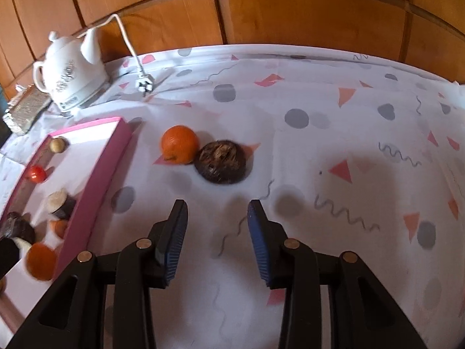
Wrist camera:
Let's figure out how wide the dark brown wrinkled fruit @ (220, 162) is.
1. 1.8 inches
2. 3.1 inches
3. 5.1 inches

1.

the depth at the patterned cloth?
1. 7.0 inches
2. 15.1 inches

1.

